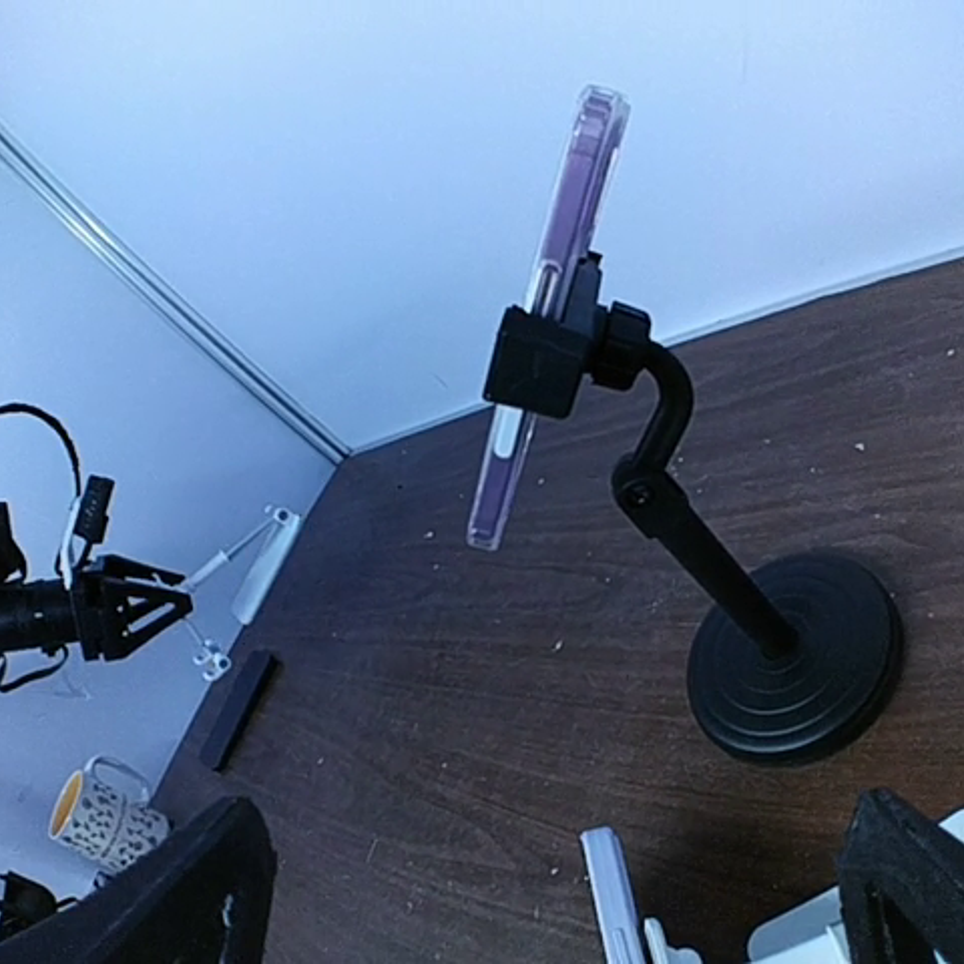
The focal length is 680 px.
The phone at (x=603, y=109) is positioned to the gripper's right.
Depth-wise, along the approach, the phone at (x=603, y=109) lies in front of the fingers by 11.2 centimetres.
